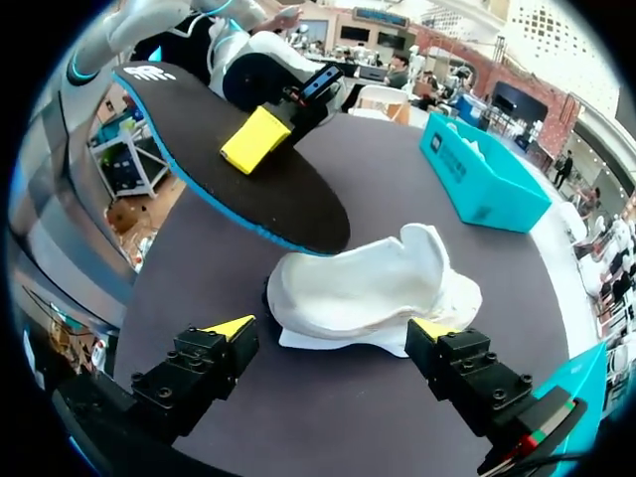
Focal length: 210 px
pixel 492,204 depth (from camera) - 354mm
pixel 363,77 range from camera - 1761mm
camera range to the insole near 247,189 - 95mm
depth at the shoe near 370,289 - 210mm
